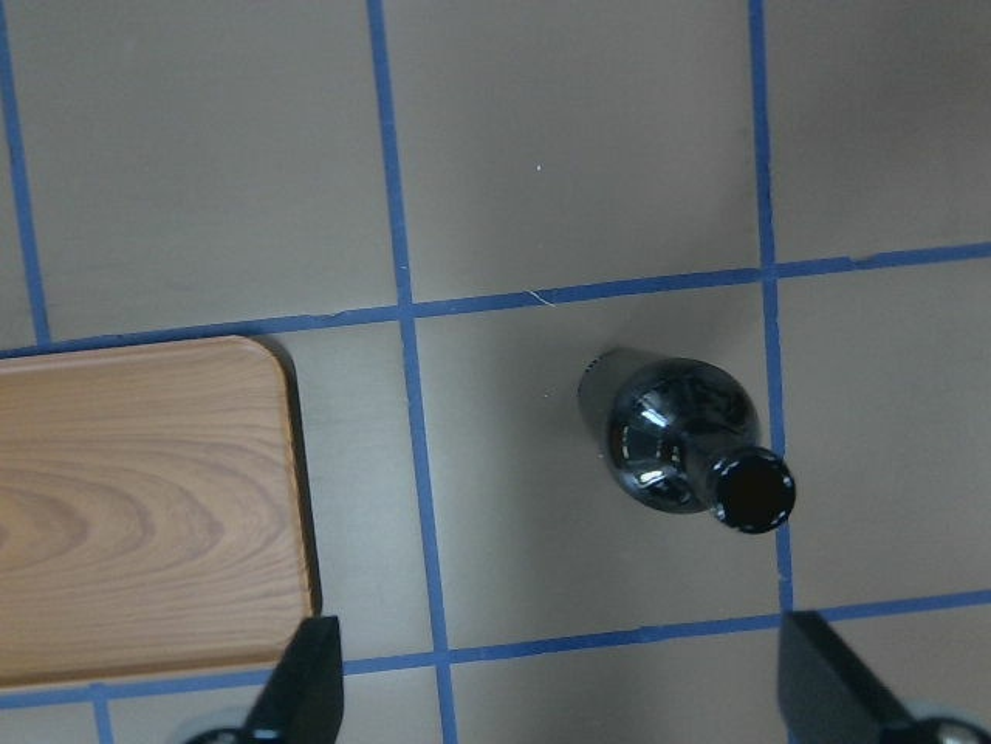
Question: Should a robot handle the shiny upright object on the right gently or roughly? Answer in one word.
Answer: Gently

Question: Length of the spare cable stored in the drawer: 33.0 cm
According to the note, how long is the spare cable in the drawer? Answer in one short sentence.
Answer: The spare cable is 33.0 cm long.

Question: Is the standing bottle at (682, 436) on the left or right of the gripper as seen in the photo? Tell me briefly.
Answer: Easy: right.

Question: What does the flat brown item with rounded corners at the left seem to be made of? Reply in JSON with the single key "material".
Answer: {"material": "wood"}

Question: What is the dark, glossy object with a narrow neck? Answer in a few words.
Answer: A dark bottle

